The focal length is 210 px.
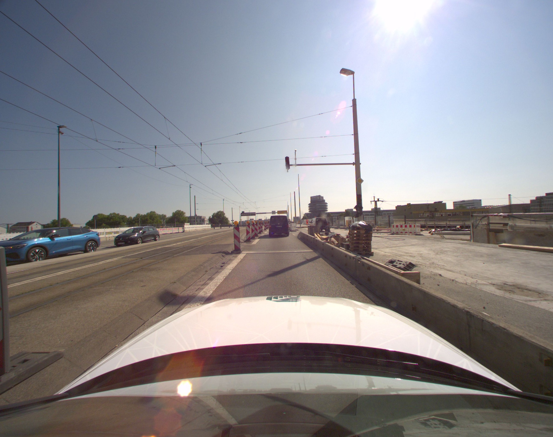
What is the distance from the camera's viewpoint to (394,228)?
2206 cm

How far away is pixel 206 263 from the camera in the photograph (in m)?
6.83

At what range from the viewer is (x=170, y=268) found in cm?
618

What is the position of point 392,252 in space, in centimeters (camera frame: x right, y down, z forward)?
(505, 159, 929)

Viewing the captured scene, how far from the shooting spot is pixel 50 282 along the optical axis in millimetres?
5302

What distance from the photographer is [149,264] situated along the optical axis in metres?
7.21

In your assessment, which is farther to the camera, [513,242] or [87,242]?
[87,242]

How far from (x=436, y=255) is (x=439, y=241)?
4.39 meters

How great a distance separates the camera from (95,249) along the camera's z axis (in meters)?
12.6

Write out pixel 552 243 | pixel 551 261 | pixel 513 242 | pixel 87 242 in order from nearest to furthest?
pixel 551 261
pixel 552 243
pixel 513 242
pixel 87 242

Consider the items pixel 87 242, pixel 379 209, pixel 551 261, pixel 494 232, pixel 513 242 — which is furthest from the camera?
pixel 379 209

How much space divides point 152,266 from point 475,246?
1328cm

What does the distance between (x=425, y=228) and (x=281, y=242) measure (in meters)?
22.1

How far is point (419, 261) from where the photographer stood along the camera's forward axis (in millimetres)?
7431

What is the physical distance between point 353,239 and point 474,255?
431 centimetres

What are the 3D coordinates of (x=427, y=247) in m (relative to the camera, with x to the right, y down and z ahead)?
(7.08, 1.43, 9.97)

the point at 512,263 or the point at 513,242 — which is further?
the point at 513,242

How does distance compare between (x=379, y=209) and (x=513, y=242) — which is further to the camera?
(x=379, y=209)

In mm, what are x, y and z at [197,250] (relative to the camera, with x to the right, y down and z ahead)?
(-4077, 1605, 10143)

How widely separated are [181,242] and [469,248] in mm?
16479

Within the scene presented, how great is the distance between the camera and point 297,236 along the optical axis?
18602 millimetres

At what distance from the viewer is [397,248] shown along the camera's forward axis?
10.3 metres

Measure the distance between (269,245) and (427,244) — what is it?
8463 millimetres
